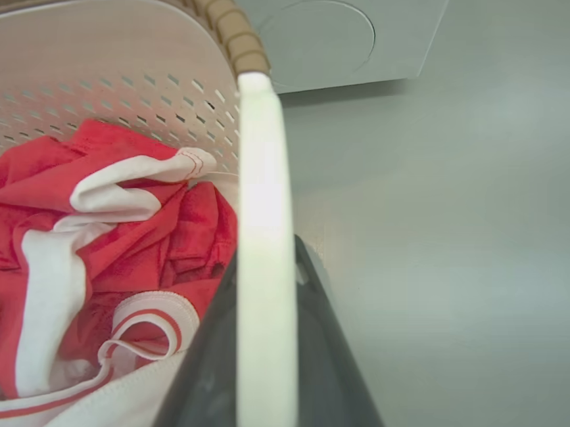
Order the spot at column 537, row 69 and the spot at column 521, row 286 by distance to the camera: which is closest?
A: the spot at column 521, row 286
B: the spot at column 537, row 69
A
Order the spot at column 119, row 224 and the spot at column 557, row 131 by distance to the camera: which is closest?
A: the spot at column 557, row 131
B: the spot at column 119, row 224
B
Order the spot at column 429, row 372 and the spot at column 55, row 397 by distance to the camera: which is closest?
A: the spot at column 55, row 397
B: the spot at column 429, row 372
A
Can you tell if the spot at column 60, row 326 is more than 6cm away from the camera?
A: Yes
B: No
A
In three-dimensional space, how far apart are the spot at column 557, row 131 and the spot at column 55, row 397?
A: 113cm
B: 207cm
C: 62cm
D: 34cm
D
